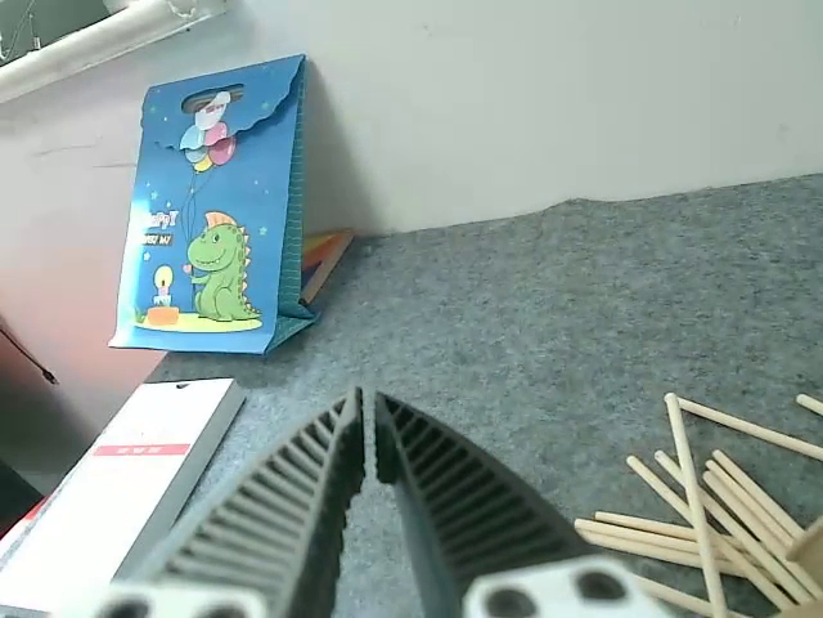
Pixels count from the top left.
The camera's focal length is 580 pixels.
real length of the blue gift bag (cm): 26.0
